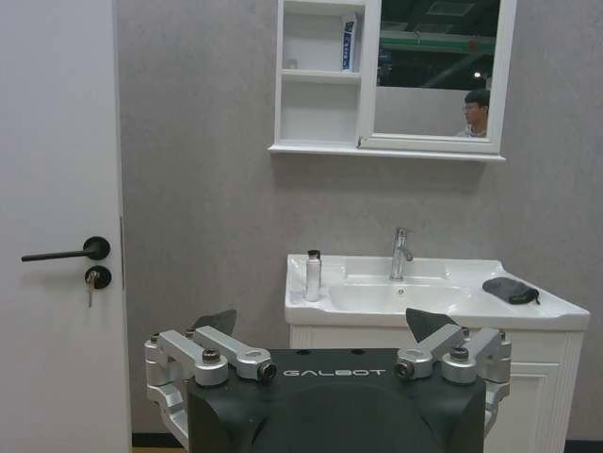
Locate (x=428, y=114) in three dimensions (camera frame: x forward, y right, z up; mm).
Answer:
(1242, 418, 392)

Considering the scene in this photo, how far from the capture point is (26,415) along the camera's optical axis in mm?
865

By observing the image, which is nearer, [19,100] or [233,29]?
[19,100]

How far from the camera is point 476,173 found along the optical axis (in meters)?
1.36

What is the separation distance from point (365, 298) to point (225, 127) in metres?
0.77

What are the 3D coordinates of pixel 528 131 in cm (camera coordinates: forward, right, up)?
(133.7, 81.5, 36.2)

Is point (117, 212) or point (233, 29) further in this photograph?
point (233, 29)

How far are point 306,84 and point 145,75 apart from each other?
560 mm

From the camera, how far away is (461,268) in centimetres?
137.5

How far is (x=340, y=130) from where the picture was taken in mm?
1317

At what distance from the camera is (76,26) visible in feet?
2.47

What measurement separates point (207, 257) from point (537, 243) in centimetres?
125.3

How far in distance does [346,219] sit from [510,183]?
62.3 centimetres

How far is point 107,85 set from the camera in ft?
2.54

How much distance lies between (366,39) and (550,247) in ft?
3.40

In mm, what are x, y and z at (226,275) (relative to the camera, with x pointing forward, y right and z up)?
(1395, -291, -165)

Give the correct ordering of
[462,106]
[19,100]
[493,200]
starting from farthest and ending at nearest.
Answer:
1. [493,200]
2. [462,106]
3. [19,100]

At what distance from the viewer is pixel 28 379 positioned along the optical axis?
85.2 cm

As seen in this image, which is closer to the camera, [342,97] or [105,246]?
[105,246]

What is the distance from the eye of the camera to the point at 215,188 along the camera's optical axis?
1342mm

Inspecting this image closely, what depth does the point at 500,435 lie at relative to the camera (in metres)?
1.03

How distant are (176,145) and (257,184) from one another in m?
0.32

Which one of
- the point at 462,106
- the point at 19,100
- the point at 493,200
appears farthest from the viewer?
the point at 493,200
